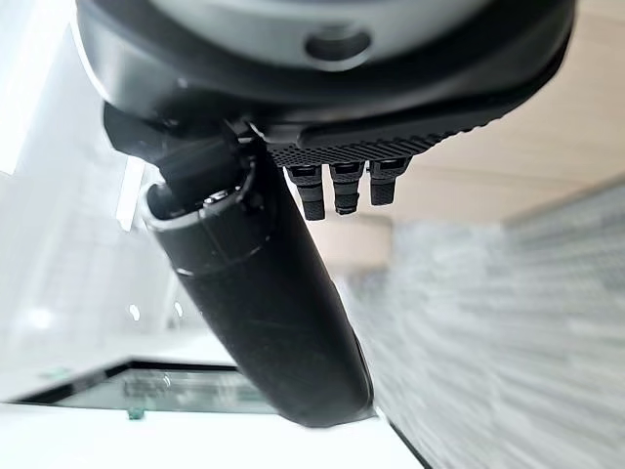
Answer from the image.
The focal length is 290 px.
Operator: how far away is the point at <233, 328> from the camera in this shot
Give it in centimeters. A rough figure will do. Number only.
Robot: 6
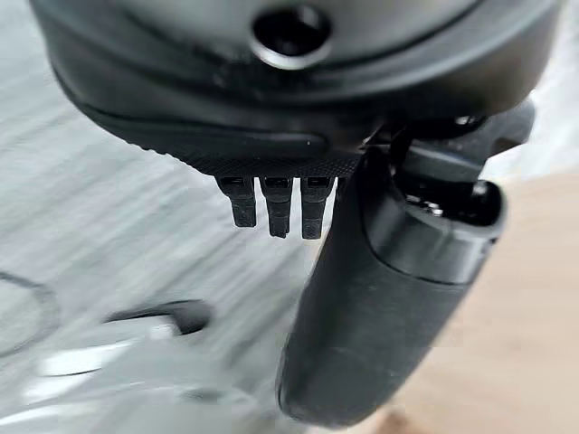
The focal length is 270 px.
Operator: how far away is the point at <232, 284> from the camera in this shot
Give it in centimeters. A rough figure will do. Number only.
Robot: 62
